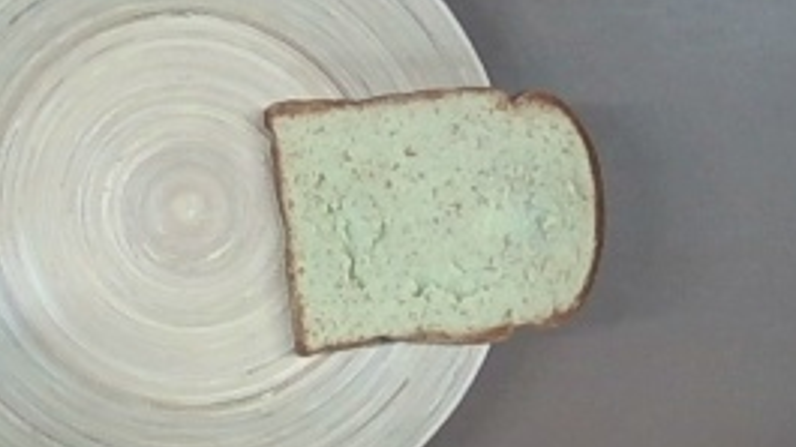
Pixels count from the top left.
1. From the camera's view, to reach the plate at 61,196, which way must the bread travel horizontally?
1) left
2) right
1)
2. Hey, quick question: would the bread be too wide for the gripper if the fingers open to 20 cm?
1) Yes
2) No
2)
